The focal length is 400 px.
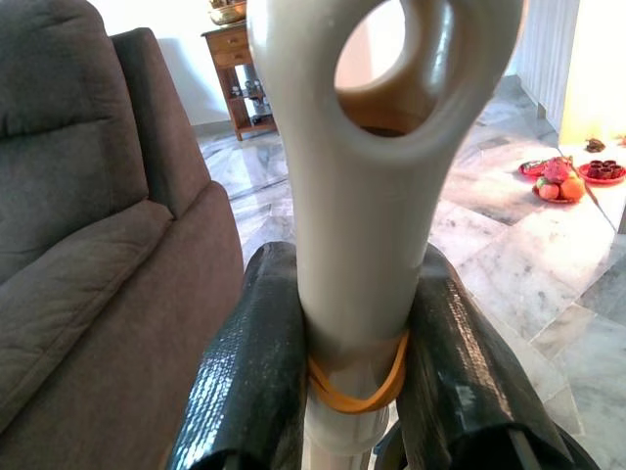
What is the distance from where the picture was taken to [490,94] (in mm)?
65

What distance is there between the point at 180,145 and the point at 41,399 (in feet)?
1.86

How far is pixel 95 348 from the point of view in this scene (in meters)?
0.63

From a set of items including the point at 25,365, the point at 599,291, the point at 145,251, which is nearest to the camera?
the point at 25,365

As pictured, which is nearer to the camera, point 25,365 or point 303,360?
point 303,360

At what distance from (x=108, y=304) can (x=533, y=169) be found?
1506mm

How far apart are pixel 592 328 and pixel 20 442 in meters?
1.14

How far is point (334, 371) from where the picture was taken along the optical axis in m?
0.07

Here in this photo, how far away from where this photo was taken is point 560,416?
0.81 meters

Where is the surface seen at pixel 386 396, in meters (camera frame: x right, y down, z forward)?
(0.013, 0.029, 0.072)

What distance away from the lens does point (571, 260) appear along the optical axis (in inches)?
45.58

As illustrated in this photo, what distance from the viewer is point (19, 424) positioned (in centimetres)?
50.5

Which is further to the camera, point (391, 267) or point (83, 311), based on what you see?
point (83, 311)

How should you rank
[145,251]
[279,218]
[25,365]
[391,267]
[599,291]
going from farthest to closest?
[279,218] > [599,291] > [145,251] > [25,365] > [391,267]

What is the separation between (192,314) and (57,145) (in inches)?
17.40

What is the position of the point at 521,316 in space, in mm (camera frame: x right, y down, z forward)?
(535, 217, 1035)

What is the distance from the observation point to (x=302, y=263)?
2.52 inches

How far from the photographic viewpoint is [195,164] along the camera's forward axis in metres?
0.95

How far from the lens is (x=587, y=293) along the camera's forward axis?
105.0 cm

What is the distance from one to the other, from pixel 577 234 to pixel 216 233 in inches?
43.27

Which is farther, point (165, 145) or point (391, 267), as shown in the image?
point (165, 145)

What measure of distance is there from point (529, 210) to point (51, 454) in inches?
57.30

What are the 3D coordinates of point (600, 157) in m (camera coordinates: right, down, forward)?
(1.091, -0.294, 1.528)
